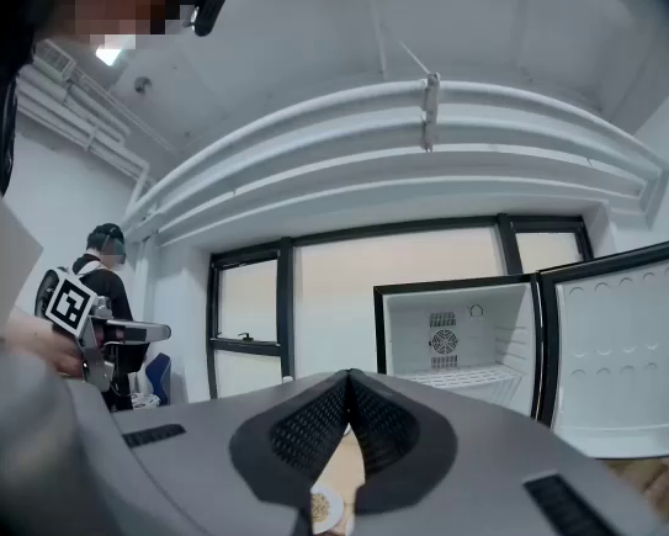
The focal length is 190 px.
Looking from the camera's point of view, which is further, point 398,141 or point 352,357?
point 352,357

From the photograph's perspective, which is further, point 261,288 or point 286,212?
point 261,288

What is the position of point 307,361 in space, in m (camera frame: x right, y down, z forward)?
(-0.210, 0.690, 1.286)

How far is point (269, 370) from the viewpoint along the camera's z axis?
1.314 m

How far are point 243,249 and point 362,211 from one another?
1.123 metres

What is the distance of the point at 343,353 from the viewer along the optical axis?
47.91 inches

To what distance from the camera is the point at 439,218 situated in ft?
3.916

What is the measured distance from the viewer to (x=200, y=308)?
5.043ft

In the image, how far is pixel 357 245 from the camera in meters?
1.368

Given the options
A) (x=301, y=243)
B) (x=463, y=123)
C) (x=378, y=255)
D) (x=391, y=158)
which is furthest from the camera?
(x=301, y=243)

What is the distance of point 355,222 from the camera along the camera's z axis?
1286 mm

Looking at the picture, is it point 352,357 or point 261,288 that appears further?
point 261,288

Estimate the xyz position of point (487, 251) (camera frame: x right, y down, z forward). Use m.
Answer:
(1.065, -0.125, 1.063)

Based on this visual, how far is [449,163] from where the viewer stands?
94.7 centimetres

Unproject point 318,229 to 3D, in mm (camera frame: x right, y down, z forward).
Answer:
(-121, -286, 1386)

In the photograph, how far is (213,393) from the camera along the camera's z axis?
1393 mm

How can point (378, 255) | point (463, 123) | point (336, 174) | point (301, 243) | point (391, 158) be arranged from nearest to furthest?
point (463, 123) → point (391, 158) → point (336, 174) → point (378, 255) → point (301, 243)

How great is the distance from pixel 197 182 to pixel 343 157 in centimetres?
98.0

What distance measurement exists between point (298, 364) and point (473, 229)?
5.372 ft

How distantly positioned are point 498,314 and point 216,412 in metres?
0.676

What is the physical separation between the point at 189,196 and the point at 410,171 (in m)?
1.513

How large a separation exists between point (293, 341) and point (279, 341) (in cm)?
11.1

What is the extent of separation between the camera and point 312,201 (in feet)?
3.966
